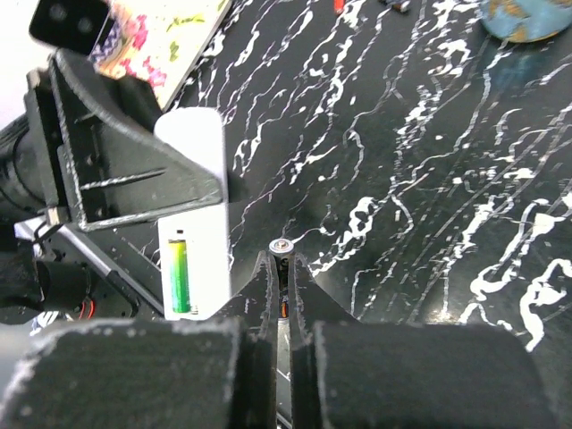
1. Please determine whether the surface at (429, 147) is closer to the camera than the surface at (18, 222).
Nope.
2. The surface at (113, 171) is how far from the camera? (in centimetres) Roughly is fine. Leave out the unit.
20
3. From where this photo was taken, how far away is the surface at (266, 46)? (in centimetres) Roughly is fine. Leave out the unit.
45
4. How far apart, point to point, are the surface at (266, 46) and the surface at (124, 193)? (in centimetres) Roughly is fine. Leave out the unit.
33
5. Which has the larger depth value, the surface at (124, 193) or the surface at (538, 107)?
surface at (538, 107)
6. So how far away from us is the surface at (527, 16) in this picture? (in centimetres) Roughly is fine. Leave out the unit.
30
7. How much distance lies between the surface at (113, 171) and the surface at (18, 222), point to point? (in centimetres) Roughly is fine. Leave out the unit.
12
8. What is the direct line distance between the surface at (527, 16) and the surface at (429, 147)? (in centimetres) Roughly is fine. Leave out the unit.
13
